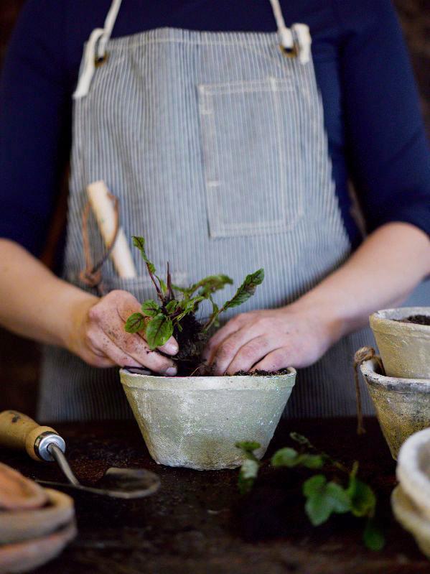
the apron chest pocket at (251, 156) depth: 1142 mm
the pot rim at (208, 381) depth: 845 mm
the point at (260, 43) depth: 1166 mm
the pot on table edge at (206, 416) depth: 855 mm
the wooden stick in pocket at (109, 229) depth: 1123 mm
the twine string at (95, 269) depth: 1117 mm
